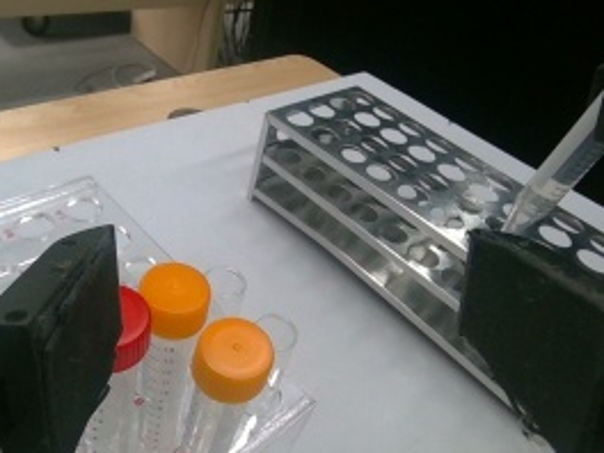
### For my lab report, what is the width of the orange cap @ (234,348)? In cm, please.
Something like 1.9 cm.

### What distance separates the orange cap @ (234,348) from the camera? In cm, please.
About 13.0 cm from the camera.

